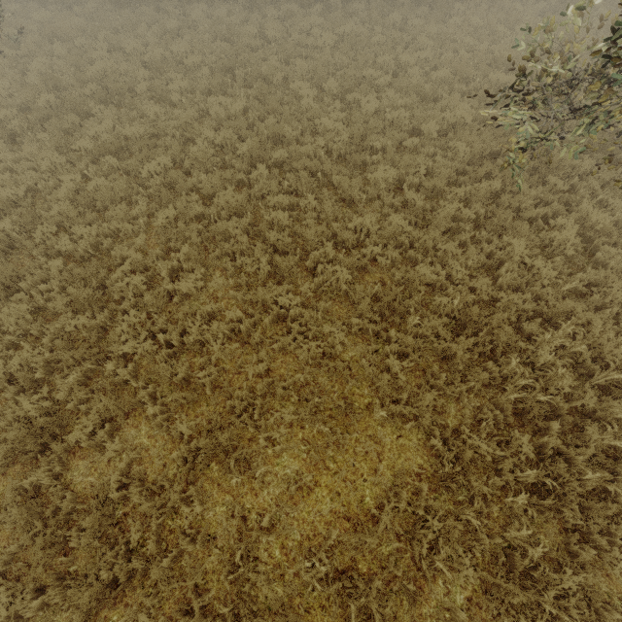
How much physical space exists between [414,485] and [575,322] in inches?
156

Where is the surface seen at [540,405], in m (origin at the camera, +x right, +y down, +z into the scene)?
(3.57, 1.47, 4.82)

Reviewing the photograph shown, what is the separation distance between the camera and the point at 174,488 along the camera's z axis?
4.71 m

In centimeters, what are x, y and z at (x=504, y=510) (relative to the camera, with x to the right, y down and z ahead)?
(285, 293, 457)

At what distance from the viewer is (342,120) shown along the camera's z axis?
32.1 ft

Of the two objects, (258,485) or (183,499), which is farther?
(183,499)

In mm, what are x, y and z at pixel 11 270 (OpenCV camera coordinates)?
(-6202, -834, 6434)

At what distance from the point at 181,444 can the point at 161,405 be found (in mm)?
763

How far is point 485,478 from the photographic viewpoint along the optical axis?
15.1 ft

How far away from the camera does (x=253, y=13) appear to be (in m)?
13.9

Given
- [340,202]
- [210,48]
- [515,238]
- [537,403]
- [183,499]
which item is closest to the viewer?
[183,499]

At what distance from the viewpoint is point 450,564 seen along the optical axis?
3955 mm

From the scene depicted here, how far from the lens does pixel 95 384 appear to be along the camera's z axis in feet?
18.1

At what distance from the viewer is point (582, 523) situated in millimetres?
4359

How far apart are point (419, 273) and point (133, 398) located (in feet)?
19.1

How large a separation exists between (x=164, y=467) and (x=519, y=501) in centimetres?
529

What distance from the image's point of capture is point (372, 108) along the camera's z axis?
30.7 ft

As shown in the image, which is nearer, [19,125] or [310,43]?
[19,125]

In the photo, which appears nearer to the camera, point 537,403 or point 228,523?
point 228,523

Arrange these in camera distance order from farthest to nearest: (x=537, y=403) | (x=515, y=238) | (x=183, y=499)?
1. (x=515, y=238)
2. (x=537, y=403)
3. (x=183, y=499)

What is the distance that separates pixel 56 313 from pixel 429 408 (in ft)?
24.6

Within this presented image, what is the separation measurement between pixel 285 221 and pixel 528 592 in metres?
7.39

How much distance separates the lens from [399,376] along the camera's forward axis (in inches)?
207
